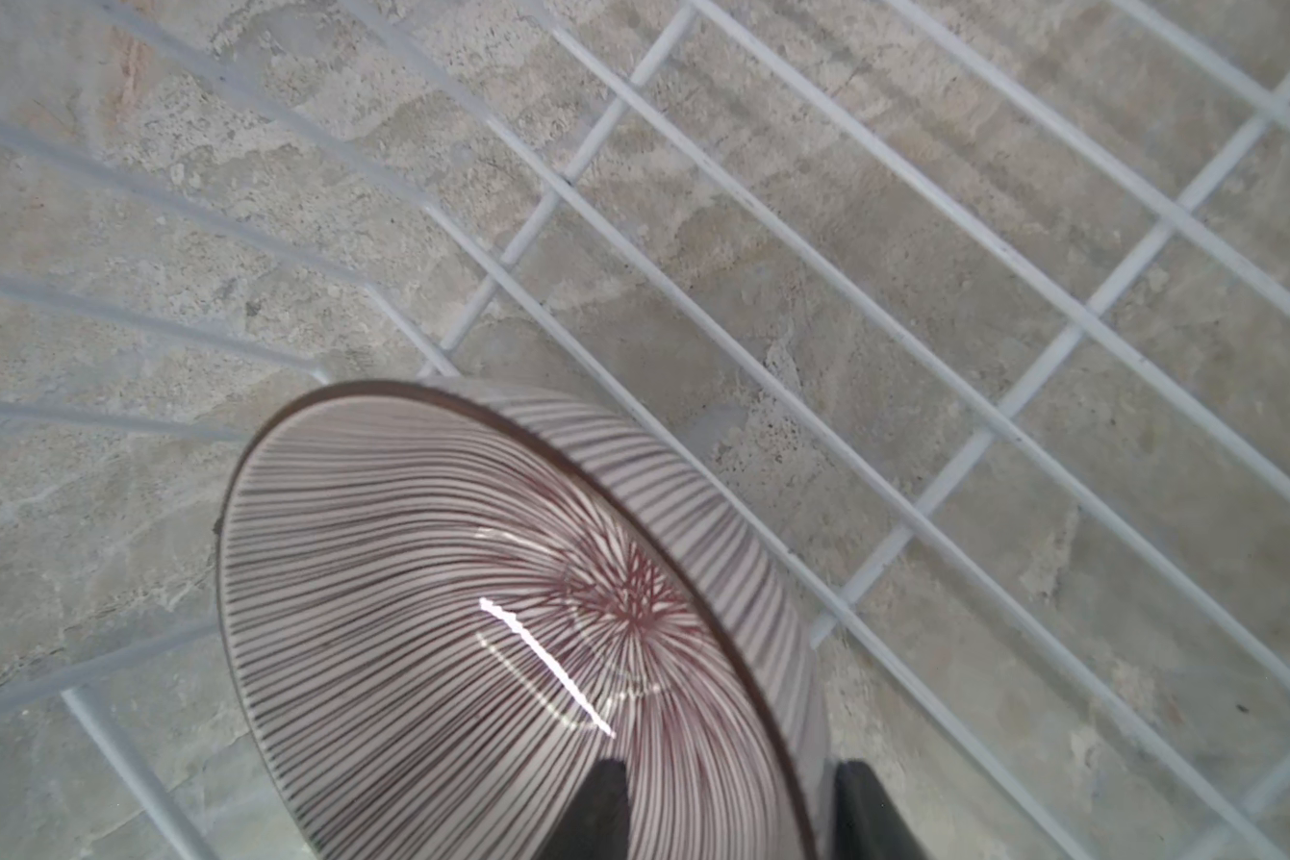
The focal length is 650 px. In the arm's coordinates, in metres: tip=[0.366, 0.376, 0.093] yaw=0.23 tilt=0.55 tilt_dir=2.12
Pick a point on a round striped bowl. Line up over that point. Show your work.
Round striped bowl: pixel (505, 605)
Going straight down, the gripper lands at: (776, 650)
Error right in the picture: about -0.052 m
Error up in the picture: about 0.017 m
Picture right, in the arm's axes = (cos(yaw), sin(yaw)) = (cos(0.23), sin(0.23)) = (0.974, 0.228)
Picture up, in the arm's axes = (-sin(yaw), cos(yaw)) = (-0.228, 0.974)
Move = error right * picture right + error up * picture up = -0.052 * (0.974, 0.228) + 0.017 * (-0.228, 0.974) = (-0.055, 0.005) m
New position = tip + move = (0.366, 0.376) + (-0.055, 0.005) = (0.311, 0.381) m
Distance to move = sqrt((-0.055)^2 + 0.005^2) = 0.055 m
Already lined up (within 0.02 m)? 0.055 >= 0.02, so no
